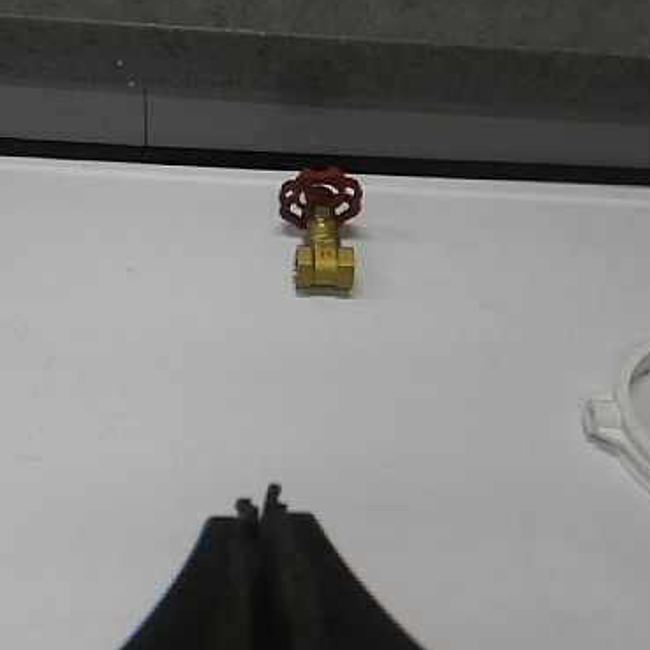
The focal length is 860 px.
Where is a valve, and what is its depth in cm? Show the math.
Position in the image: (317, 199)
Edge pixels: (316, 292), (321, 169)
Span in pixels = sqrt((321 - 316)^2 + (292 - 169)^2) = 123 px
True span: about 7.5 cm
Depth = focal length * true span / span in pixels = 860 * 7.5 / 123 = 52.4 cm
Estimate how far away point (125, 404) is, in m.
0.439
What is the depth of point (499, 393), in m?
0.459
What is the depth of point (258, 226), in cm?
55.3
